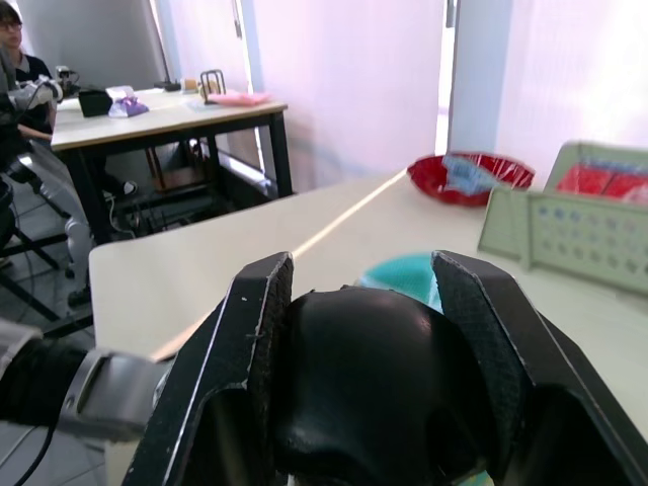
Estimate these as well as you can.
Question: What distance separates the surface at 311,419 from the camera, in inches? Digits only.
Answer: 2.5

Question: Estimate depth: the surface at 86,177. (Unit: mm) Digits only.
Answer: 1271

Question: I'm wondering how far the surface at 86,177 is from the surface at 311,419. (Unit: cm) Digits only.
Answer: 145.5

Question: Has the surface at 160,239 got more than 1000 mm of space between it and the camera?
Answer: No.

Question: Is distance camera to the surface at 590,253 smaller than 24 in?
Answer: Yes.

